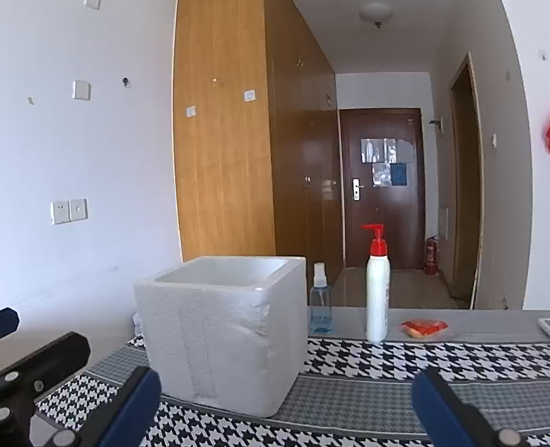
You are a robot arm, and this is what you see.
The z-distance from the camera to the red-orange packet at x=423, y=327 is four hundred eighty-five millimetres.
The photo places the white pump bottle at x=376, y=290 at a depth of four hundred eighty-six millimetres.
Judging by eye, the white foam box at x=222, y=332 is three hundred twenty-one millimetres from the camera.
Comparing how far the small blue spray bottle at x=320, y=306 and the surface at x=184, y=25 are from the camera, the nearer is the small blue spray bottle at x=320, y=306.
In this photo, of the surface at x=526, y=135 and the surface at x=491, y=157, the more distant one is the surface at x=491, y=157.
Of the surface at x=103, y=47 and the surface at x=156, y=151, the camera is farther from the surface at x=156, y=151.
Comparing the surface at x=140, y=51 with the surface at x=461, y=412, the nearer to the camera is the surface at x=461, y=412.
